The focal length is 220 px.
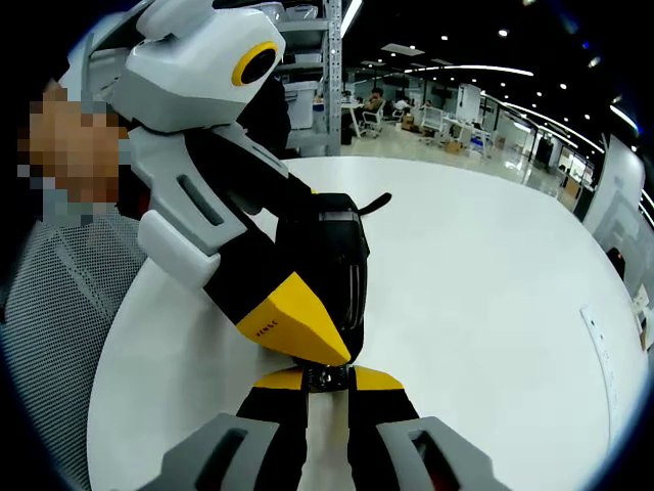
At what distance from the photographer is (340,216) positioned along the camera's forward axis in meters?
0.099

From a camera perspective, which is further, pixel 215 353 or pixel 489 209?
pixel 489 209

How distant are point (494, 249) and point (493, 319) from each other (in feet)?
0.387

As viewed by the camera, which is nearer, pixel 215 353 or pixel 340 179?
pixel 215 353

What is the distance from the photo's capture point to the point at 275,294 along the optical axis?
6.9 cm

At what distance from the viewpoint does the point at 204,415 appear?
0.094 meters

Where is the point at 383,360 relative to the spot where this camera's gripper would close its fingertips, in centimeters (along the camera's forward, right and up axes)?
(0.5, 3.1, -0.5)

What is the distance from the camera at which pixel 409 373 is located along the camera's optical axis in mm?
122

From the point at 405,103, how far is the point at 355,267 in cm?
550.4

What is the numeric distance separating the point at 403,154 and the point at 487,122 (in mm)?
2907

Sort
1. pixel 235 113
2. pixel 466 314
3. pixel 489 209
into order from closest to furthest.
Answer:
pixel 235 113
pixel 466 314
pixel 489 209

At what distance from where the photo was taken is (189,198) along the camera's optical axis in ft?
0.206

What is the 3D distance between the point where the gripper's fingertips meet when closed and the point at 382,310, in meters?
0.055

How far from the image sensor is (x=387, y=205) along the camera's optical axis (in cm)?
27.8

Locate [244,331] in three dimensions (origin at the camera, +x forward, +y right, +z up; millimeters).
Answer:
(74, -32, -27)

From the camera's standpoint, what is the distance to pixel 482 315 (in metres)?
0.152

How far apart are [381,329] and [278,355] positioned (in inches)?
2.93

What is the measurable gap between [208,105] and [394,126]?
17.345ft

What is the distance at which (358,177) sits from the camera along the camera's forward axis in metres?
0.346

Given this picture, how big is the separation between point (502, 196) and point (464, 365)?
0.431 meters

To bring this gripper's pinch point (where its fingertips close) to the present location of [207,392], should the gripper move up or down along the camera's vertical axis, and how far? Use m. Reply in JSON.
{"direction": "down", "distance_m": 0.025}

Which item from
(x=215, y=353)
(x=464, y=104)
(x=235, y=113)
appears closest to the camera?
(x=235, y=113)

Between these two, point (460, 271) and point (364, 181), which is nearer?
point (460, 271)

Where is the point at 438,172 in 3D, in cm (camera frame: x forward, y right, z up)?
(40.6, 23.8, 19.5)

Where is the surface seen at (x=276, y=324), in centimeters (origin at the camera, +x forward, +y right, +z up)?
(7.1, -1.9, -2.2)

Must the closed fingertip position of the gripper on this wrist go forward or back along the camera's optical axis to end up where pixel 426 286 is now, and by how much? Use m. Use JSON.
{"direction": "forward", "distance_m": 0.051}

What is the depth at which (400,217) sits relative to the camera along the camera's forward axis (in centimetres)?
25.6
